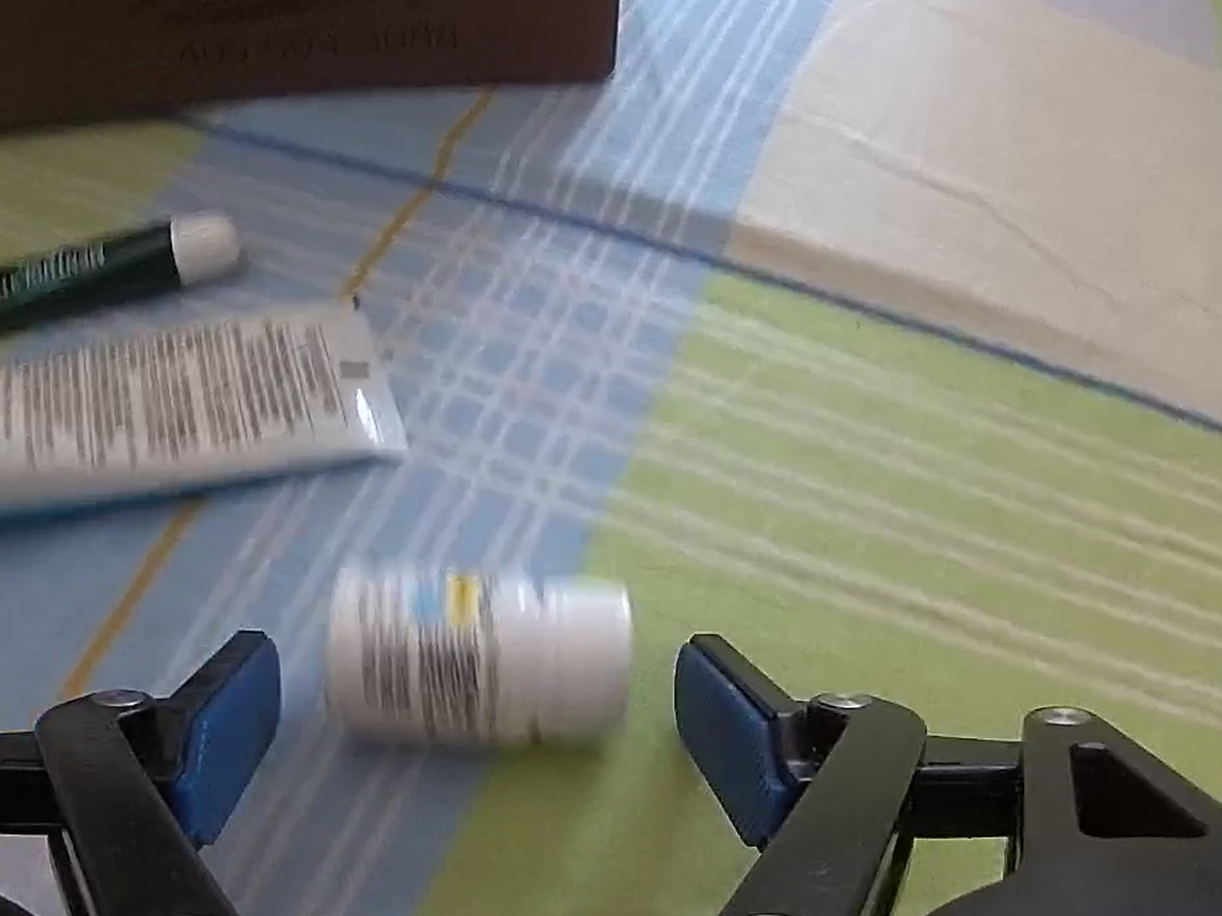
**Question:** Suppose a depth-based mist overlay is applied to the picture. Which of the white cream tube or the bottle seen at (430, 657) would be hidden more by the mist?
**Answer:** the white cream tube

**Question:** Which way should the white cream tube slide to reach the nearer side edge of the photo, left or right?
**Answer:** left

